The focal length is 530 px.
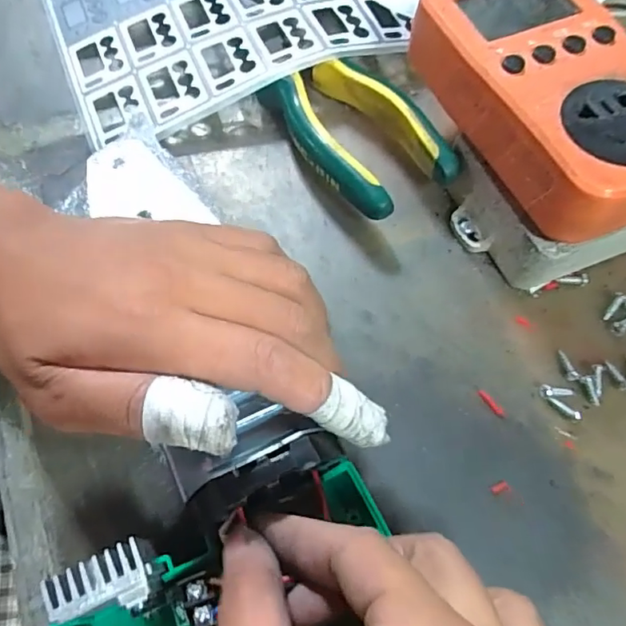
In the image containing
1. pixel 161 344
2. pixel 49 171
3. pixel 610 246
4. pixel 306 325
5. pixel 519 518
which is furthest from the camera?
pixel 49 171

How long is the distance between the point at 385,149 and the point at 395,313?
0.094m

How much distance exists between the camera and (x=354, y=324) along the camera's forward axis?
23.9 centimetres

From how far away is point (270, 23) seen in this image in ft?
0.944

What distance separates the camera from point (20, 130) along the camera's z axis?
278mm

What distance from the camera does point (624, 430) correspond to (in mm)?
231

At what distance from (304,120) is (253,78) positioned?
40 mm

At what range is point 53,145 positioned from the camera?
271 mm

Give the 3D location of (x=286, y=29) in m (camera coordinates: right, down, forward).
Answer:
(-0.015, -0.150, 0.287)

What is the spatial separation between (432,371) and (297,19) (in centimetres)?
19.9

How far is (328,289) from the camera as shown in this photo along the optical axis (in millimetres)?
245

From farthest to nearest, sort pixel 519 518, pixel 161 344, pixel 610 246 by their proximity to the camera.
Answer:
1. pixel 610 246
2. pixel 519 518
3. pixel 161 344

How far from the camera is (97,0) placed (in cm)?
31.3

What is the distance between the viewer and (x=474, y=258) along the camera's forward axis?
10.17 inches

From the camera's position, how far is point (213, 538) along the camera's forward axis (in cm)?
17.7

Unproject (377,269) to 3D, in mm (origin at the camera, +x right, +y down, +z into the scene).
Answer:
(29, -20, 252)

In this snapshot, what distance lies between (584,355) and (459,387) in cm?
5.9

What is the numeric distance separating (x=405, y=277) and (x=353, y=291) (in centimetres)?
2.6

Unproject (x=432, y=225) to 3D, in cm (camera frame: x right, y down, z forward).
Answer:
(5.7, -4.2, 26.7)

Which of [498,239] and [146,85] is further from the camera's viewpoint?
[146,85]

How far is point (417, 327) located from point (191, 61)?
0.602 feet

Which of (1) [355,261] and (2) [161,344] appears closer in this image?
(2) [161,344]

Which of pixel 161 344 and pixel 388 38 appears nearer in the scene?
pixel 161 344
